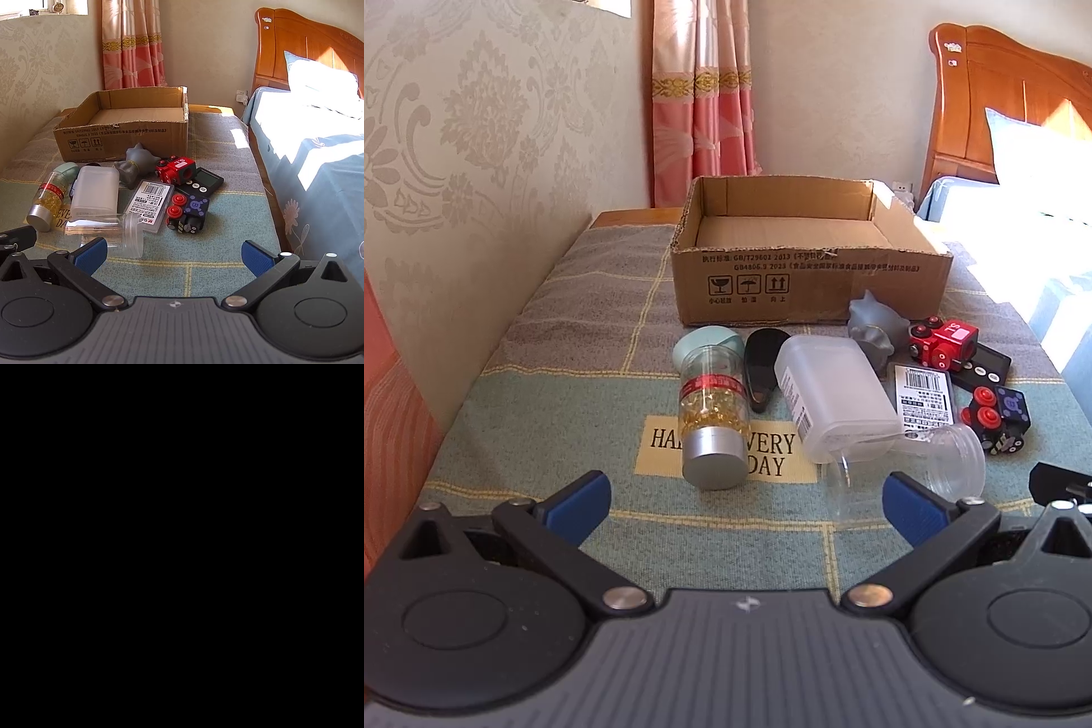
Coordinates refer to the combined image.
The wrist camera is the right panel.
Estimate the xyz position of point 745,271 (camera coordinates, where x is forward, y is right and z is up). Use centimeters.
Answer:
(34.5, 1.5, 7.8)

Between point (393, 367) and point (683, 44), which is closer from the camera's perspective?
point (393, 367)

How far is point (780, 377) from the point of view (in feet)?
0.976

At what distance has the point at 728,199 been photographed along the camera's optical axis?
21.38 inches

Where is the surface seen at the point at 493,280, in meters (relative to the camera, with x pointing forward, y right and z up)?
(0.363, -0.234, 0.084)

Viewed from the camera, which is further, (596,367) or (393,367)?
(596,367)

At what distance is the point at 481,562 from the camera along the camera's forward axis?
62mm

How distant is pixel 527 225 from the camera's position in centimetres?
42.3

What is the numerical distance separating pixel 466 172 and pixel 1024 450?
526mm

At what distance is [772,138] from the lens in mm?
1390

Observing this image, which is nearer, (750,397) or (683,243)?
(750,397)

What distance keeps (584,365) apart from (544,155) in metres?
0.294

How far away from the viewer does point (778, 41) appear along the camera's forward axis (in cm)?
114.5

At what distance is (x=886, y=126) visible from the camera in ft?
4.356

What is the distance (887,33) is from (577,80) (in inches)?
49.80

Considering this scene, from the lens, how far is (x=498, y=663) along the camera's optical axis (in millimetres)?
39

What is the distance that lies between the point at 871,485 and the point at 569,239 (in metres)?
0.510
